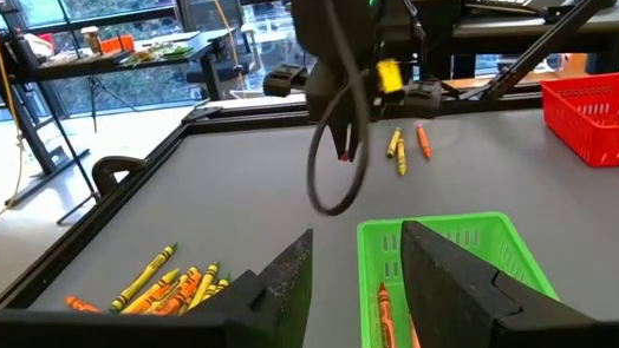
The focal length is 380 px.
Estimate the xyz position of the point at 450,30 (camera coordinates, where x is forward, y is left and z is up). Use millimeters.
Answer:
(859, -319, 326)

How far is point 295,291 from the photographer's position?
2.94 inches

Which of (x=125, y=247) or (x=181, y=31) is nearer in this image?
(x=125, y=247)

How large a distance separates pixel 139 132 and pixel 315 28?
10.517 feet

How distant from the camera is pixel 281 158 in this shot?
1.783 ft

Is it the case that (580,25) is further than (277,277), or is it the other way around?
(580,25)

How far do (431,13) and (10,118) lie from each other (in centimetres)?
374.6

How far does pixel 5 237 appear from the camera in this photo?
205.1 centimetres

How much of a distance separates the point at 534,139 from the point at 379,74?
0.922 feet

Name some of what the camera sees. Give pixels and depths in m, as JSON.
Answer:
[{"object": "green tray", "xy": [492, 237], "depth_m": 0.287}]

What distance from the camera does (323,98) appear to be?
1.080 ft

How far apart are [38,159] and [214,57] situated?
1.438 m

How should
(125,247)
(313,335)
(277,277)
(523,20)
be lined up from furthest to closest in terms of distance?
(523,20)
(125,247)
(313,335)
(277,277)

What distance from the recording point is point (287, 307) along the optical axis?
0.068 metres

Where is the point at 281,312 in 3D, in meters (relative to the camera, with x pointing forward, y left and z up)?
(0.063, 0.005, -0.023)

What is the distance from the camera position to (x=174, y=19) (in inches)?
126.61

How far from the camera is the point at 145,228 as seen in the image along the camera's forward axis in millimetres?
438

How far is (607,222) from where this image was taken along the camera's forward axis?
0.344 metres
